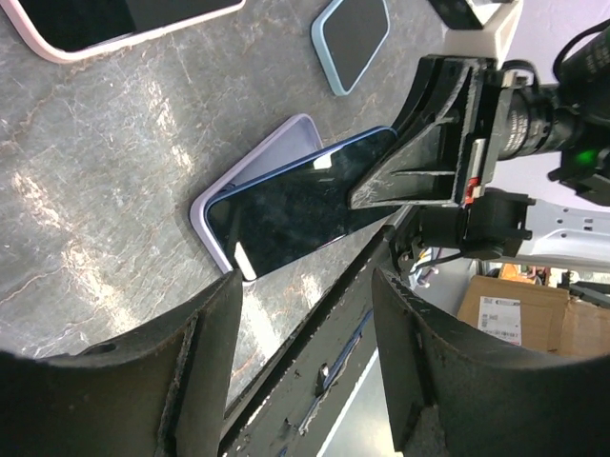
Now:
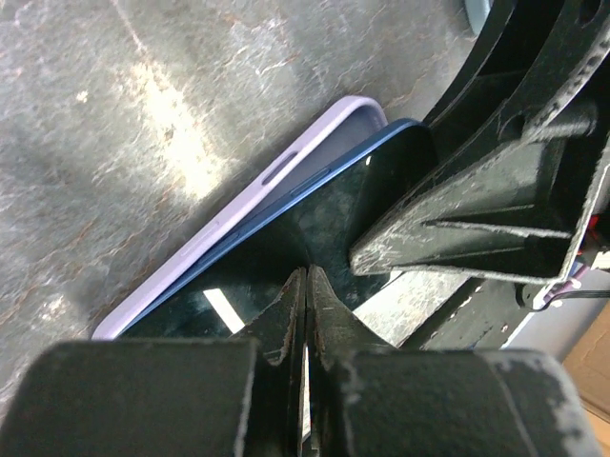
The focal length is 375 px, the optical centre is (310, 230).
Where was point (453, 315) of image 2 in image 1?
[356, 277]
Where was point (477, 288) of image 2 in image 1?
[369, 259]
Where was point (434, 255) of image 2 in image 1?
moved
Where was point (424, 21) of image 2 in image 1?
[309, 85]
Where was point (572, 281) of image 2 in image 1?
[432, 268]
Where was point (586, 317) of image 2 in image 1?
[453, 307]
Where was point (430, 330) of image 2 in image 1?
[344, 286]
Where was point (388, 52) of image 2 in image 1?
[294, 98]
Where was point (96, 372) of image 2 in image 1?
on the gripper
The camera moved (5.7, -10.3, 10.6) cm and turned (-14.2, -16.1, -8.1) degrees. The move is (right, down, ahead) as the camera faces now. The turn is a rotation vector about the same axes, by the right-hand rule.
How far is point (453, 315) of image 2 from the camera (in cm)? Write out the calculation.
In image 1: (356, 277)
Lens distortion: small
Without the rotation = (356, 277) rotated by (14.2, 16.1, 8.1) degrees = (469, 198)
Disparity in y = 198 - 315 = -117 px
Pixels from centre = 198 - 230 = -32 px
Depth = (focal length · move down - pixels from centre · move ahead) / disparity = (375 · (-10.3) - (-32) · 10.6) / (-117) = (-3862.5 - (-339.2)) / (-117) = -3523.3 / (-117) = 30.1 cm
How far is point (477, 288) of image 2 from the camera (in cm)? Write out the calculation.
In image 1: (369, 259)
Lens distortion: small
Without the rotation = (369, 259) rotated by (14.2, 16.1, 8.1) degrees = (488, 180)
Disparity in y = 180 - 288 = -108 px
Pixels from centre = 180 - 230 = -50 px
Depth = (focal length · move down - pixels from centre · move ahead) / disparity = (375 · (-10.3) - (-50) · 10.6) / (-108) = (-3862.5 - (-530)) / (-108) = -3332.5 / (-108) = 30.9 cm
